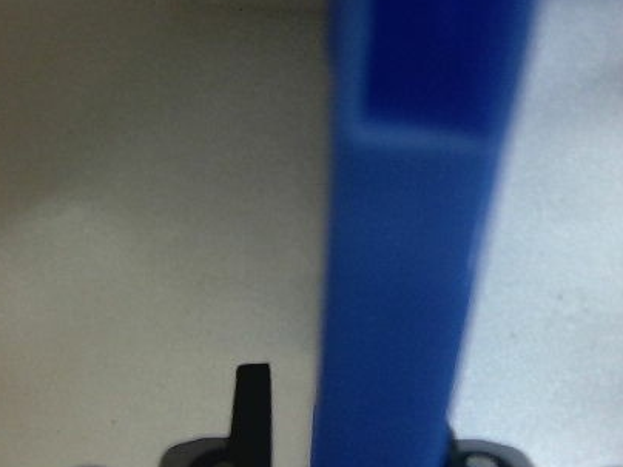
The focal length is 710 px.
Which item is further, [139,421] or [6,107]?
[139,421]

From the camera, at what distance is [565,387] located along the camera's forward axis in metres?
0.253

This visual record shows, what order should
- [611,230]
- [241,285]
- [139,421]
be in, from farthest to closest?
[139,421] → [241,285] → [611,230]

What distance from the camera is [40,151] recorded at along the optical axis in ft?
0.695

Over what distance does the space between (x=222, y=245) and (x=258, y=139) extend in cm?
4.1

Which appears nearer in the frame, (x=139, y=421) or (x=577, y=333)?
(x=577, y=333)

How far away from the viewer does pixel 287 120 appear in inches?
7.99

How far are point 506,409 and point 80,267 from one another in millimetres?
156

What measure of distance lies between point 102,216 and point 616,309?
0.164 meters

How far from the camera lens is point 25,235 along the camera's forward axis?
9.07 inches

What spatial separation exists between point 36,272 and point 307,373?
0.101 m

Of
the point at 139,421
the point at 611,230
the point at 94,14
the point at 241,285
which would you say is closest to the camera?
the point at 94,14

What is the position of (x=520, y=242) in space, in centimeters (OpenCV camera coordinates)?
(6.2, 0.3, 22.0)

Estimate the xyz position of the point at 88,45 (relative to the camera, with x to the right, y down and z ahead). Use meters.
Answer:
(-0.062, -0.052, 0.192)

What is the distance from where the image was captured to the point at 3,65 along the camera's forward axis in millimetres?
197

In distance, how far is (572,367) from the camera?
248mm

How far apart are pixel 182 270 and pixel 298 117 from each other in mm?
68

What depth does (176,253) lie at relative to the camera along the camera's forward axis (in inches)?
9.12

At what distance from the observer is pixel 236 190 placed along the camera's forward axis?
0.712 feet

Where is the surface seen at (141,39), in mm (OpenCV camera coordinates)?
(-47, -53, 191)

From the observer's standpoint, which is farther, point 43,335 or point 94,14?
point 43,335

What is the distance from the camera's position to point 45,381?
0.883 feet

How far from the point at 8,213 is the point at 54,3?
7.4 centimetres
